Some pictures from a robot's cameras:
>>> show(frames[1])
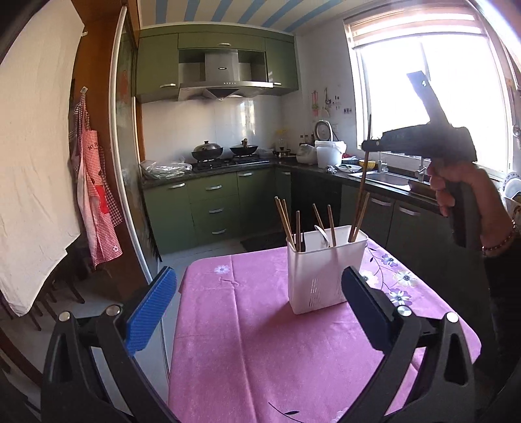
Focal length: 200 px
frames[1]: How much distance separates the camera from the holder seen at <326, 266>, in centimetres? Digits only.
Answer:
32
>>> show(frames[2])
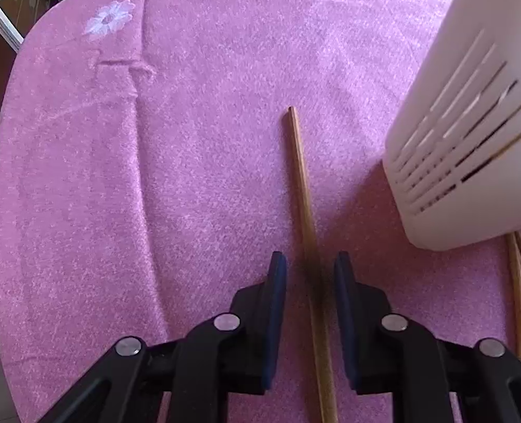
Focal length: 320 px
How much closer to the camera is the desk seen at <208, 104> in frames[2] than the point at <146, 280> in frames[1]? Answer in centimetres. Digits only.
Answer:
103
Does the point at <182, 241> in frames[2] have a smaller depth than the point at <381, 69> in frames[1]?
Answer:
yes
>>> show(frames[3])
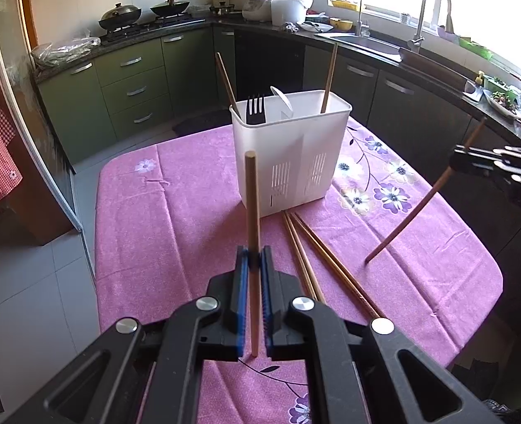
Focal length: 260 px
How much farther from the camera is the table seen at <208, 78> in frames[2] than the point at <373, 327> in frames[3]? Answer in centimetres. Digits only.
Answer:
9
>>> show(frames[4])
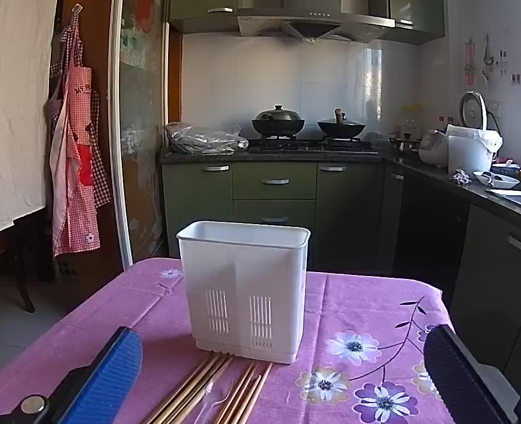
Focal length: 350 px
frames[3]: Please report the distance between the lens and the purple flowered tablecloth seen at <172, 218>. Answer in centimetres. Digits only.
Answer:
37
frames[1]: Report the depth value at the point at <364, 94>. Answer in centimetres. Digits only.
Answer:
145
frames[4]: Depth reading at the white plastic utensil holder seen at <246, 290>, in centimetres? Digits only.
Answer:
38
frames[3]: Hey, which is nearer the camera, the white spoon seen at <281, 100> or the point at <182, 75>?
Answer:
white spoon seen at <281, 100>
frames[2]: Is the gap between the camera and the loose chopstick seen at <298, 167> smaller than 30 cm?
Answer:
yes
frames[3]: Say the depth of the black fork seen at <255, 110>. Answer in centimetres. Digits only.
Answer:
30
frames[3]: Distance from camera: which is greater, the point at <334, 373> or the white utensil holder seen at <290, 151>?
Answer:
white utensil holder seen at <290, 151>
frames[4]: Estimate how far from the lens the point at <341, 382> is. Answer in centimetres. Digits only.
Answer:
36
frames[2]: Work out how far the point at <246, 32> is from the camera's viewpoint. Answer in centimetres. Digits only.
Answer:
17
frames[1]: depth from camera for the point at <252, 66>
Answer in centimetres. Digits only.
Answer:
198
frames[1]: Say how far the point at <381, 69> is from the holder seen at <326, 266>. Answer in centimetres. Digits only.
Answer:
189
